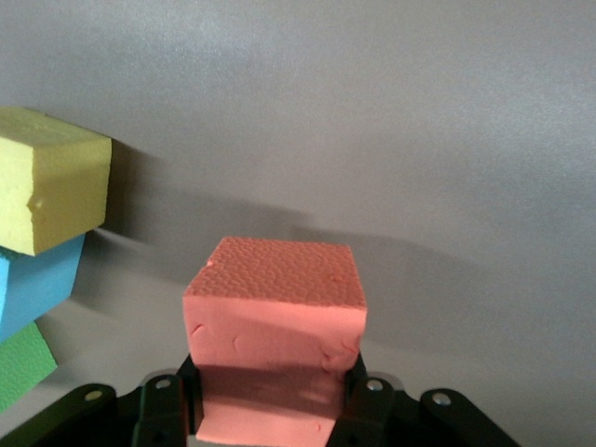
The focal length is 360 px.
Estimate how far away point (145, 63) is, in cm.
20.4
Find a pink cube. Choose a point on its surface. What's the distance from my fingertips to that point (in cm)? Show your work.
Where the fingertips would meet: pixel (278, 363), depth ≈ 16.4 cm
Pink cube: pixel (276, 307), depth ≈ 11.6 cm
Forward = object depth - fingertip depth = 11.6 - 16.4 = -4.8 cm
Right of the fingertips ≈ 0.2 cm
Down from the fingertips ≈ -3.7 cm
Straight-line distance = √(forward² + right² + down²) = √((-4.8)² + 0.2² + (-3.7)²) = 6.1 cm
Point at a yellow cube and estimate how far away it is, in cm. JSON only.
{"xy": [54, 162], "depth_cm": 18.3}
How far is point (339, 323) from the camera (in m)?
0.118
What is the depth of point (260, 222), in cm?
22.5
